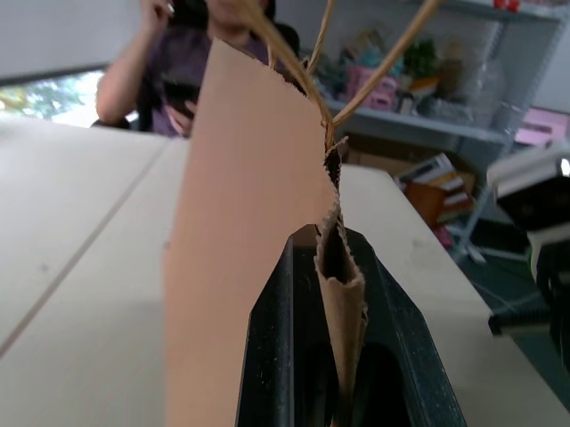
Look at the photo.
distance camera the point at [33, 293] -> 26.5 centimetres
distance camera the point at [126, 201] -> 40.6 centimetres
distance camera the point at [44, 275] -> 28.3 centimetres
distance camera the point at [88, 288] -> 28.0 centimetres
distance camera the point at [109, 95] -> 90.3 centimetres
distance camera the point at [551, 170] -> 18.9 centimetres
